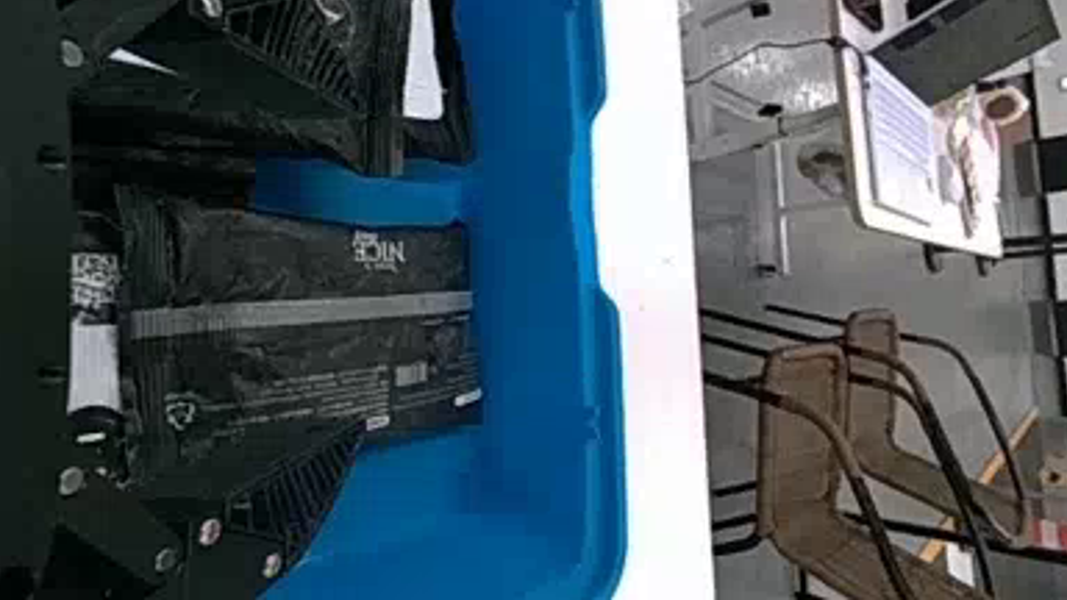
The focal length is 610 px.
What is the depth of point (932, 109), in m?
1.234
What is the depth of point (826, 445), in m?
1.452
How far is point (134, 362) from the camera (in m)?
0.162
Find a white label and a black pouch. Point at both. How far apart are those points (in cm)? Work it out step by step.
White label: at (420, 87), depth ≈ 23.7 cm
Black pouch: at (298, 320), depth ≈ 19.4 cm
Offset across the image ≈ 9.3 cm
Depth offset = 23.7 − 19.4 = 4.3 cm
Total distance = √(offset across the image² + depth offset²) = √(9.3² + 4.3²) = 10.2 cm
